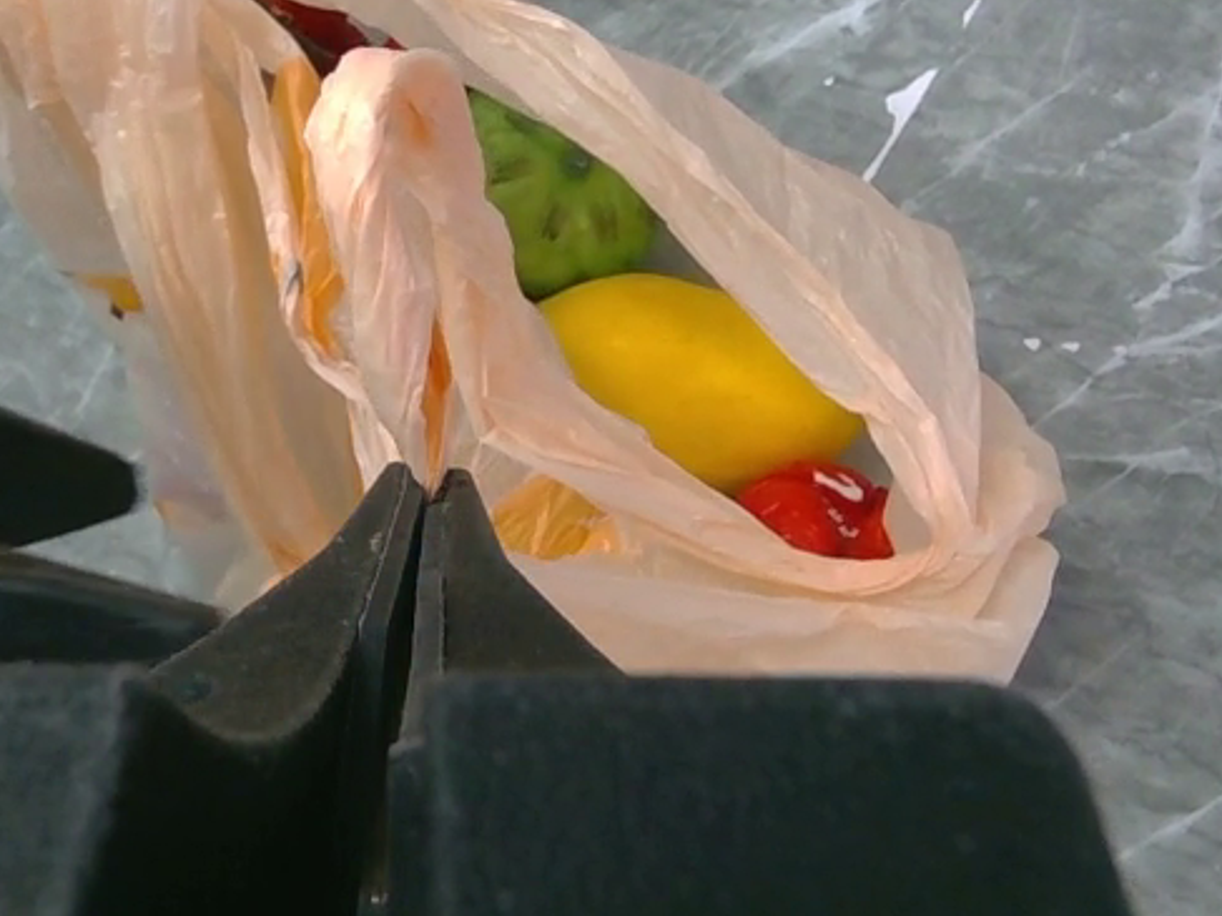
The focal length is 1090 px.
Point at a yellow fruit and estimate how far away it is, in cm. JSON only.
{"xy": [673, 360], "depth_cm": 29.4}
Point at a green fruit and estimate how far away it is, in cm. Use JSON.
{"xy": [563, 197], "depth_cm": 32.5}
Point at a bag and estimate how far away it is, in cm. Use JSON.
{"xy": [224, 264], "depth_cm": 17.4}
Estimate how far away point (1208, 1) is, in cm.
34.4
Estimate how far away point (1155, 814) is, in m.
0.291
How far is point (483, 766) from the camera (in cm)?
3.2
